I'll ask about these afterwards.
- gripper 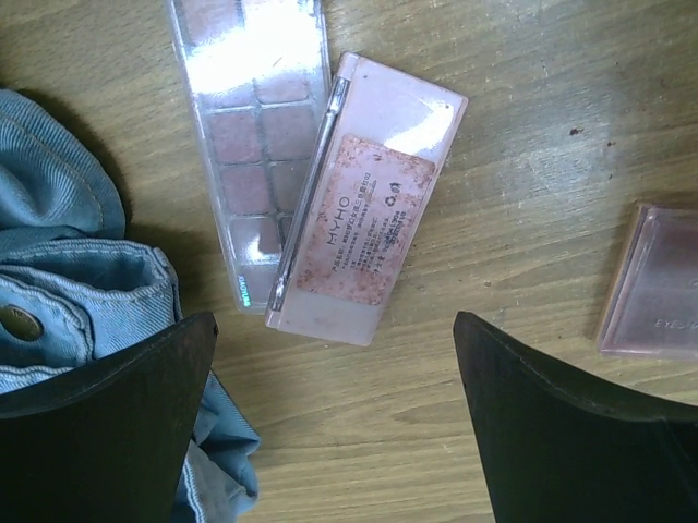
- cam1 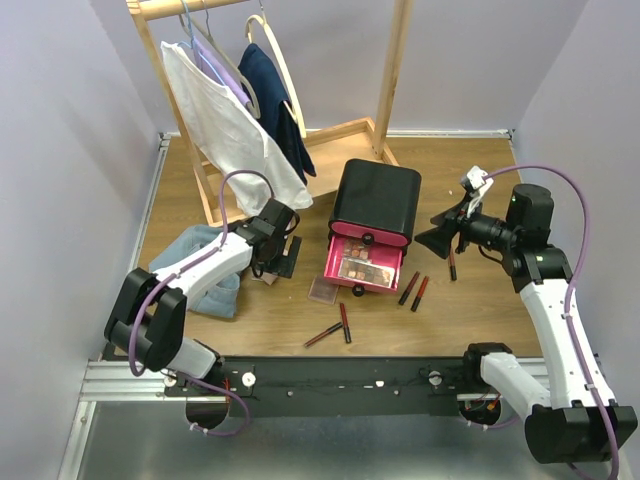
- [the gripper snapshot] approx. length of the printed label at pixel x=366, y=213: 0.059 meters
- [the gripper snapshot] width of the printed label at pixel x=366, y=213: 0.037 meters
